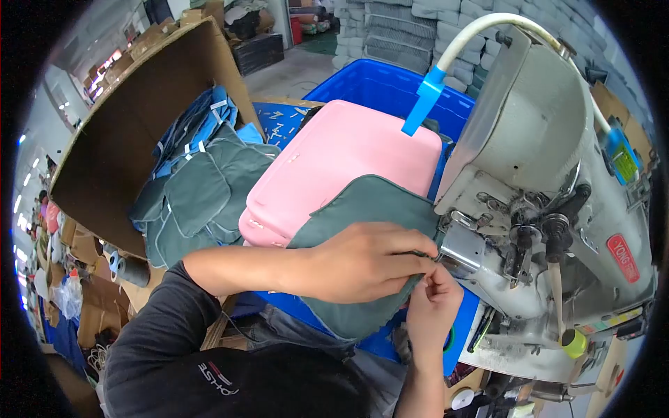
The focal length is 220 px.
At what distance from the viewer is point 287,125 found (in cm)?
62.7

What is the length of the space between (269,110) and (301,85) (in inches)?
60.20

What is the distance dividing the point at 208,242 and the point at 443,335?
1.673ft

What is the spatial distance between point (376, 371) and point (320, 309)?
296 mm

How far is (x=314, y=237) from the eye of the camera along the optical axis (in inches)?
11.78

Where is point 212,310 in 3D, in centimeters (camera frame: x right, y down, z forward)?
(-19.9, 14.4, 26.8)

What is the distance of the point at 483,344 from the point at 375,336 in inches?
9.92

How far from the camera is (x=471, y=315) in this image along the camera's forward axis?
1.107 feet

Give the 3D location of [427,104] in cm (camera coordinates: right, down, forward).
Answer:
(6.3, -8.3, 13.1)

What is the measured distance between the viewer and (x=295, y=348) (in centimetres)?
40.7

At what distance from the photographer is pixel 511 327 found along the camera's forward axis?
0.252 metres

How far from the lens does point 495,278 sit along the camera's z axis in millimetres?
238

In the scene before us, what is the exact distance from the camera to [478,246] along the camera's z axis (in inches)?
9.59

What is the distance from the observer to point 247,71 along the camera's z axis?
6.285 feet

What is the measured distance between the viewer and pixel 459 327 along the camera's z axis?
33.0cm

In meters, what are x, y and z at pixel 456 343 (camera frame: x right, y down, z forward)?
(0.227, 0.246, 0.322)
